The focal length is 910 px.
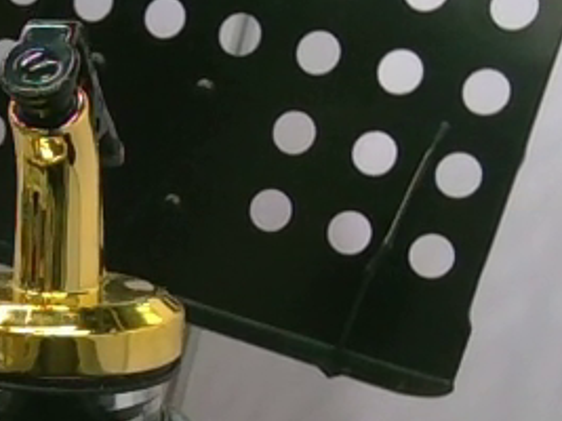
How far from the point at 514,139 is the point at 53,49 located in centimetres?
40.3

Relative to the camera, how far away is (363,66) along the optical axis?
0.50 meters

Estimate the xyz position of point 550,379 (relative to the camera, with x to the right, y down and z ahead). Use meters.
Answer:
(0.165, 0.108, 0.610)

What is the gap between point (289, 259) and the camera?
1.648 ft

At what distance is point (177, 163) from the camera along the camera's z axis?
1.670ft

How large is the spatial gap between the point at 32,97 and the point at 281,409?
27.16 inches

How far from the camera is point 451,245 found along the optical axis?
49.4 cm

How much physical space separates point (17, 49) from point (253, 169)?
1.281 feet

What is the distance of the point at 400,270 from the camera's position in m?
0.50

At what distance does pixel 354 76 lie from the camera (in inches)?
19.68

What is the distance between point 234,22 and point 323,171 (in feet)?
0.31

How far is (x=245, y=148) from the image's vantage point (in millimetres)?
506

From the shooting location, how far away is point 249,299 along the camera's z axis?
0.50 m

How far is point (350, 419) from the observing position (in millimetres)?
723

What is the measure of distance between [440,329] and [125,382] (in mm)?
391

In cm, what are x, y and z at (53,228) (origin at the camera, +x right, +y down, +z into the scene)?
(-3.0, 0.2, 11.8)

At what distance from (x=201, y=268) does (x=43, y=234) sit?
39.0 cm

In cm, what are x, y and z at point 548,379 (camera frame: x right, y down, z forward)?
(16.4, 10.8, 61.2)
